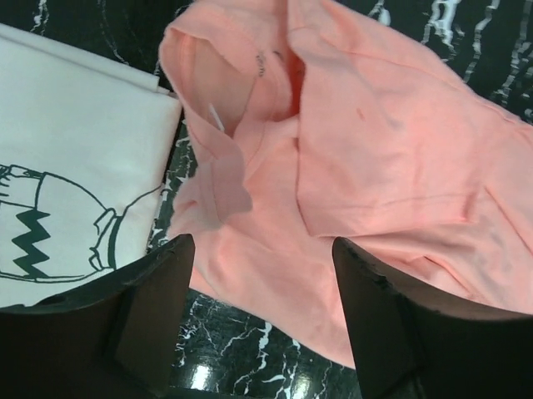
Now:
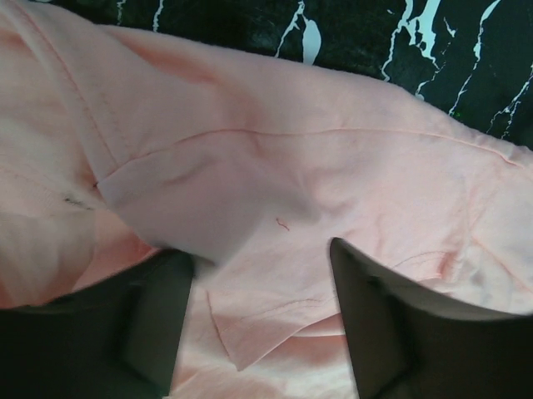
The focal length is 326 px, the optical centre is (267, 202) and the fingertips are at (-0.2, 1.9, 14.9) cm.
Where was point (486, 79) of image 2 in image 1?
[484, 67]
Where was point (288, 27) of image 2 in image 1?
[373, 9]
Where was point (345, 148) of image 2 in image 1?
[399, 74]
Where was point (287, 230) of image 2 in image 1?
[361, 119]
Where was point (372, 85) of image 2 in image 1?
[416, 43]
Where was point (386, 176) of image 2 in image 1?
[422, 106]
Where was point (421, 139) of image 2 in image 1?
[445, 87]
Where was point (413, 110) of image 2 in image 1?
[439, 65]
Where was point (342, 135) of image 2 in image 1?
[399, 67]
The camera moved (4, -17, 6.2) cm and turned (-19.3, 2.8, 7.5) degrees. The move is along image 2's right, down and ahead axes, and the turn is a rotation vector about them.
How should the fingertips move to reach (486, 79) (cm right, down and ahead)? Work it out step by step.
Match in image 1: (484, 67)
Lens distortion: small
Without the rotation = (484, 67) rotated by (19.3, -2.8, -7.5) degrees = (481, -117)
Shift in y = -117 - 79 = -196 px
Pixels from centre = -117 - 202 = -319 px
Depth = (focal length * move down - pixels from centre * move ahead) / shift = (326 * (-17) - (-319) * 6.2) / (-196) = (-5542 - (-1977.8)) / (-196) = -3564.2 / (-196) = 18.2 cm
Right of the camera ~ 12.4 cm
Down from the camera ~ -7.0 cm
Offset = (right, down, depth) - fingertips = (12.4, -7.0, 18.2) - (-0.2, 1.9, 14.9) = (12.6, -8.9, 3.3) cm
Would closing now pinch that exact spot? no
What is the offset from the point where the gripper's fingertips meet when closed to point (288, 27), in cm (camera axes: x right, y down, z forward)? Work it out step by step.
Match in image 1: (373, 9)
Lens distortion: small
Without the rotation = (373, 9) rotated by (19.3, -2.8, -7.5) degrees = (345, -198)
Shift in y = -198 - 27 = -225 px
Pixels from centre = -198 - 202 = -400 px
Depth = (focal length * move down - pixels from centre * move ahead) / shift = (326 * (-17) - (-400) * 6.2) / (-225) = (-5542 - (-2480)) / (-225) = -3062 / (-225) = 13.6 cm
Right of the camera = (x - centre x) * depth / focal length = (288 - 267) * 13.6 / 326 = 0.9 cm
Down from the camera = (y - centre y) * depth / focal length = (27 - 202) * 13.6 / 326 = -7.3 cm
Offset = (right, down, depth) - fingertips = (0.9, -7.3, 13.6) - (-0.2, 1.9, 14.9) = (1.1, -9.2, -1.3) cm
Would closing now pinch that exact spot? no
